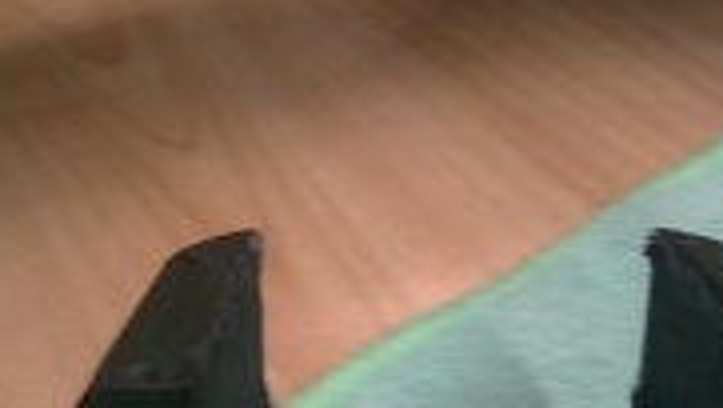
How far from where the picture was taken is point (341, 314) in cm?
15.7

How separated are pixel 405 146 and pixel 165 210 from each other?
0.169 feet

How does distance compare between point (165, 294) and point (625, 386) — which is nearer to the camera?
point (165, 294)

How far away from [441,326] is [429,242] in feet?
0.063

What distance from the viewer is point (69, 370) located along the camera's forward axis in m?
0.157

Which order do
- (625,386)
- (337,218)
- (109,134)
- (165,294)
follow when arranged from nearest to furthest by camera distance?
(165,294)
(625,386)
(337,218)
(109,134)

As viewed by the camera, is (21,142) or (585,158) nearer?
(585,158)

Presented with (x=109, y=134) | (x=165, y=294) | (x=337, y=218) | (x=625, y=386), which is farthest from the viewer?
(x=109, y=134)

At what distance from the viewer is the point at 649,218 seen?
162 mm

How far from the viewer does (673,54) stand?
0.191m

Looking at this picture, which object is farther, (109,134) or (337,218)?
(109,134)

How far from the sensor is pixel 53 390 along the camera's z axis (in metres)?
0.154

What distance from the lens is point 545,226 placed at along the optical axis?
164 mm

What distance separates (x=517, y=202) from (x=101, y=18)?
0.124 metres

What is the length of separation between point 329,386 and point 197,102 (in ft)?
0.271

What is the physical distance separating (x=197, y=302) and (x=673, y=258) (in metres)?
0.052

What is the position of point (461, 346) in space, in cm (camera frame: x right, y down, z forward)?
(1.7, 2.5, 14.9)

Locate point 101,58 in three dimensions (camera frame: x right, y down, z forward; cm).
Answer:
(-6.4, -3.6, 21.7)

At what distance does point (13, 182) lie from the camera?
192 millimetres

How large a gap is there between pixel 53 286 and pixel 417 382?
2.96 inches

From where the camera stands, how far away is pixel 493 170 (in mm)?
175

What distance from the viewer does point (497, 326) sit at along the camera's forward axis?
151 mm

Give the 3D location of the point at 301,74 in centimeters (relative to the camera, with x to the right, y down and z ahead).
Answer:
(-1.4, -3.0, 20.3)
